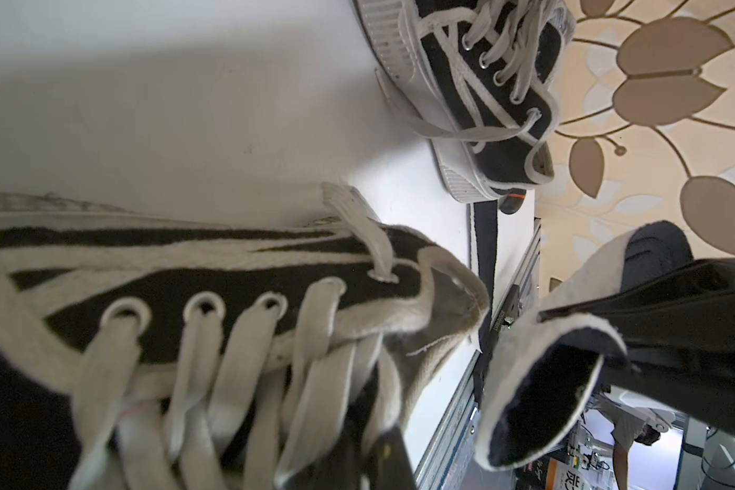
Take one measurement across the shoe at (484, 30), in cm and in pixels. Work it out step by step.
Physical span ≈ 12.5 cm
Edge pixels: (380, 62), (565, 6)
Span in the image = √((565 - 380)² + (62 - 6)²) = 193 px
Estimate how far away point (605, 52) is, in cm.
57.9
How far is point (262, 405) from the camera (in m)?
0.078
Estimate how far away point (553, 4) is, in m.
0.205
